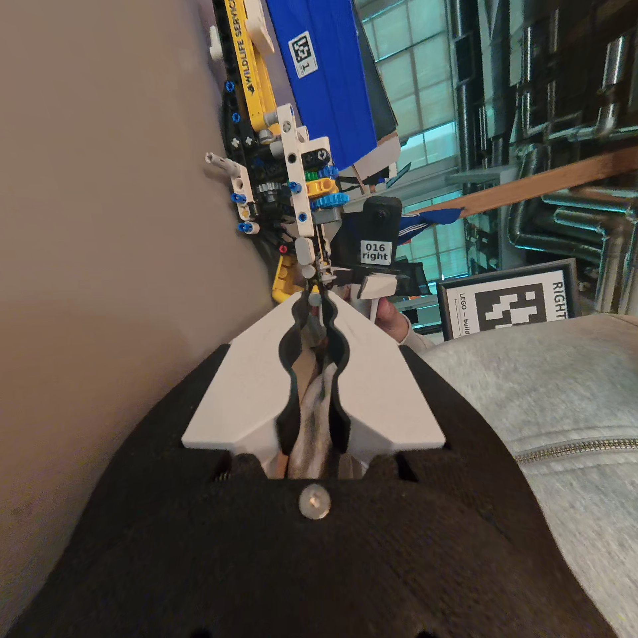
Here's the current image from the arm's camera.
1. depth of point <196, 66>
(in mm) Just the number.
156
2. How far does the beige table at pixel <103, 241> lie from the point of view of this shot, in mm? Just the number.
83
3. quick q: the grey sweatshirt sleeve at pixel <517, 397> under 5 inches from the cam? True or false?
false
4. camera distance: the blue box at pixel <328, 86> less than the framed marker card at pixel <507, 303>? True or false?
true
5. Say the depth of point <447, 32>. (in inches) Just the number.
193.5
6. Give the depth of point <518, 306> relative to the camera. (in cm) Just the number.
69.0
